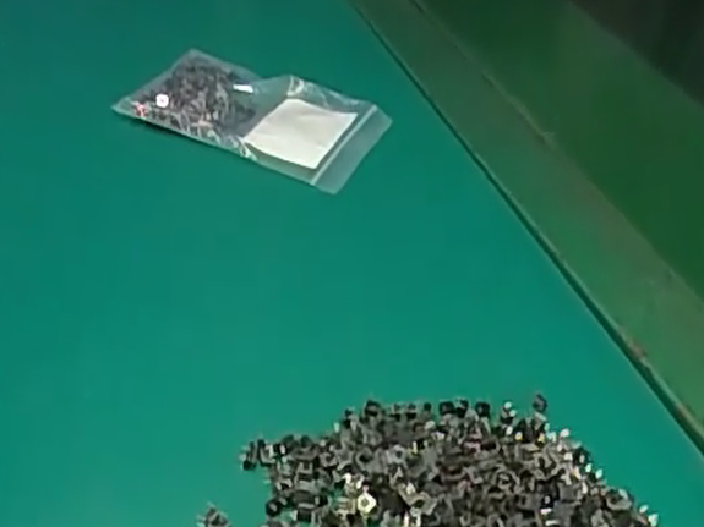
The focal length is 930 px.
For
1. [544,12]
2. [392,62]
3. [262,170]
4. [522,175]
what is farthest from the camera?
[544,12]

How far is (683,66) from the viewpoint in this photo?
45.86 inches

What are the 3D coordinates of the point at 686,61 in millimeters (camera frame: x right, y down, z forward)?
(406, -246, 1154)

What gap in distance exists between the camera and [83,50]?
96.7 cm

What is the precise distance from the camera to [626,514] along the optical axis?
362 mm

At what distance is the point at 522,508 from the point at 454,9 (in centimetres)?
54.7

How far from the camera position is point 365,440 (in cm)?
37.9

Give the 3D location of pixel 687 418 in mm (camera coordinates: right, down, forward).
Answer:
(144, 67, 407)

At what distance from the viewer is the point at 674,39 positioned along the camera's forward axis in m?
1.168

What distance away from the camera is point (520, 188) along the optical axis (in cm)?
57.5

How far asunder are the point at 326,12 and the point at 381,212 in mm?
246

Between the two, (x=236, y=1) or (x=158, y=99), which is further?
(x=236, y=1)

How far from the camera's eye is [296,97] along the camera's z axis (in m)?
0.611

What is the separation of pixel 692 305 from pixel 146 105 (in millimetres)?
336

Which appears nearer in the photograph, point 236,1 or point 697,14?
point 236,1

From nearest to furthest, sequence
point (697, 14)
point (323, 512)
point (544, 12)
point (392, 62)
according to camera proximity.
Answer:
point (323, 512)
point (392, 62)
point (544, 12)
point (697, 14)

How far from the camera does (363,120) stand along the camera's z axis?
584mm

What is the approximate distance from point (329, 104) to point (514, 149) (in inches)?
5.35

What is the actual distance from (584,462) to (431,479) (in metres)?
0.068

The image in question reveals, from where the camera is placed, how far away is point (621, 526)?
35.3cm

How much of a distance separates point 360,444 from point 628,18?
970 mm

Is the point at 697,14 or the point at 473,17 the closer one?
the point at 473,17

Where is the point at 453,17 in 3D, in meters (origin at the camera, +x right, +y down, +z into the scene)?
(0.089, -0.215, 0.819)
